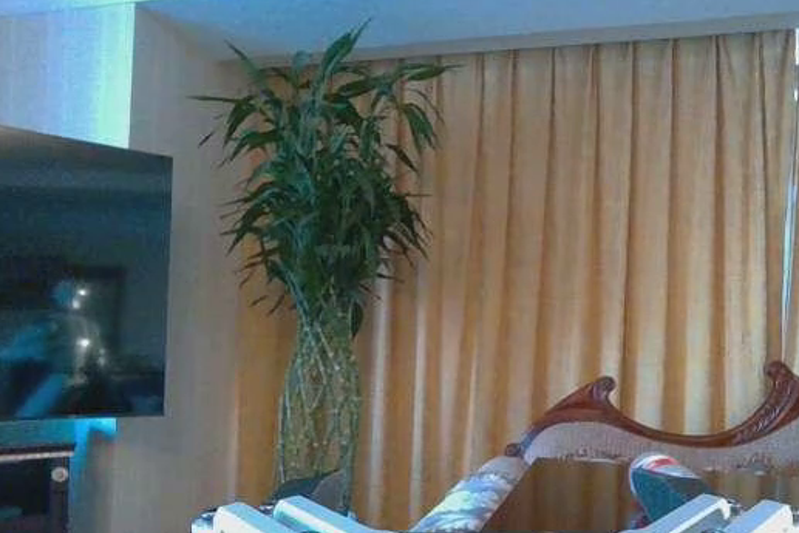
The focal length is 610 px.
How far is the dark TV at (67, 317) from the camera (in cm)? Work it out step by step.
True size ≈ 92.6 cm
Opposite edges: (67, 139), (67, 416)
Size in the image = 416 - 139 = 277 px
Depth = focal length · true size / size in the image = 610 · 92.6 / 277 = 203.9 cm
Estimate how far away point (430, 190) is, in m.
2.839
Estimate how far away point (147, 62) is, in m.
2.388
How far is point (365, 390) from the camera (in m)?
2.881
